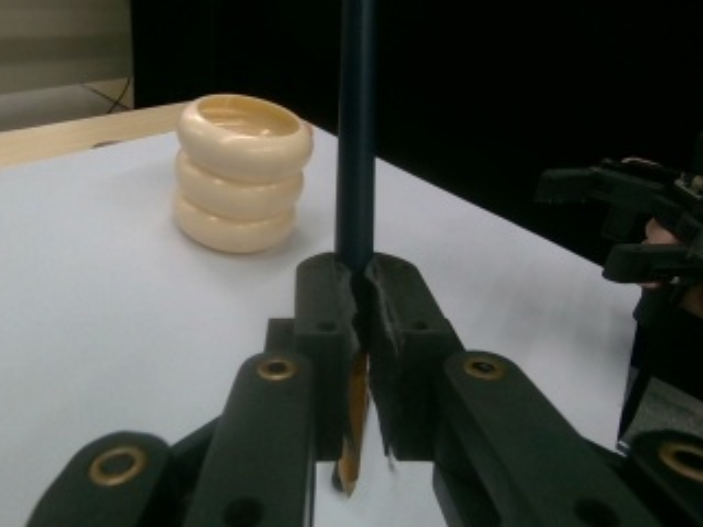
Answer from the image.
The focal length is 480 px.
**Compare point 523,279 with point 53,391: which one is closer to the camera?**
Point 53,391.

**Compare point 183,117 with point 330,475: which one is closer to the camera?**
Point 330,475.

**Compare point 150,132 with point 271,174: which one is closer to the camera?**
Point 271,174.

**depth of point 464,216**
54.7 centimeters.

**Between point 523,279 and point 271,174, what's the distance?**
27.1 centimeters.

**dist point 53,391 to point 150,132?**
38.2 centimeters.

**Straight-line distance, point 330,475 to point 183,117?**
25.3 centimeters.

